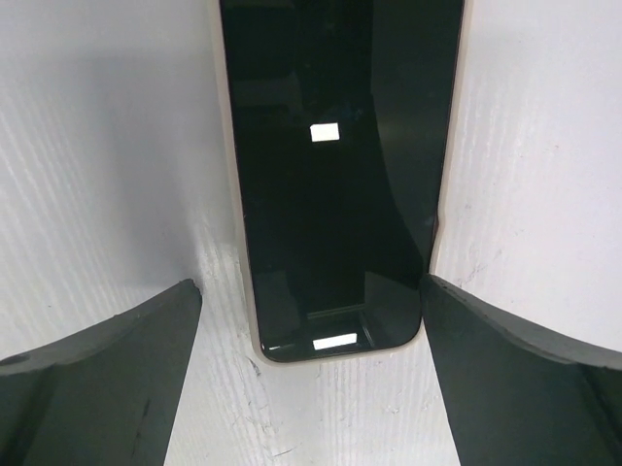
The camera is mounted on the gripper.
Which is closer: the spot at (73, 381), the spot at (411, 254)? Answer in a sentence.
Comparing the spot at (73, 381) and the spot at (411, 254), the smaller distance from the camera belongs to the spot at (73, 381).
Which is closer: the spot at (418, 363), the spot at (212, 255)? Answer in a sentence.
Comparing the spot at (418, 363) and the spot at (212, 255), the smaller distance from the camera belongs to the spot at (212, 255).
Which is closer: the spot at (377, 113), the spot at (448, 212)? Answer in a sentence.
Comparing the spot at (377, 113) and the spot at (448, 212), the smaller distance from the camera belongs to the spot at (377, 113).
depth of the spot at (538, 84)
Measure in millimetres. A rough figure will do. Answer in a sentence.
Relative to the camera, the spot at (538, 84) sits at a depth of 135 mm.
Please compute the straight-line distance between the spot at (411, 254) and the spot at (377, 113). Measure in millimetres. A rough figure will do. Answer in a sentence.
A string stretched from the spot at (411, 254) to the spot at (377, 113) would measure 59 mm.
